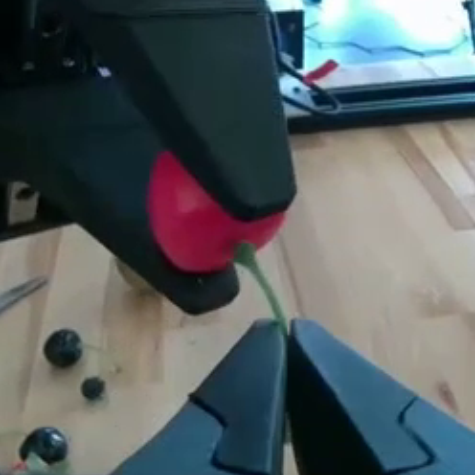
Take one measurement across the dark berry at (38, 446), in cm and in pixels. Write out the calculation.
Actual size: about 2.6 cm
Edges: (20, 446), (67, 446)
Size in the image = 67 - 20 = 47 px
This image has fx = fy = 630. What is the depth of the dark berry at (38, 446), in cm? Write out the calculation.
Depth = focal length * actual size / size in the image = 630 * 2.6 / 47 = 34.9 cm
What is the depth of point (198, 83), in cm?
9.5
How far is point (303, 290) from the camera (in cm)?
46.4
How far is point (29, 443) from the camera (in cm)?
34.1
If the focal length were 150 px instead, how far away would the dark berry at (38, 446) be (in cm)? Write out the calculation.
Depth = focal length * actual size / size in the image = 150 * 2.6 / 47 = 8.3 cm
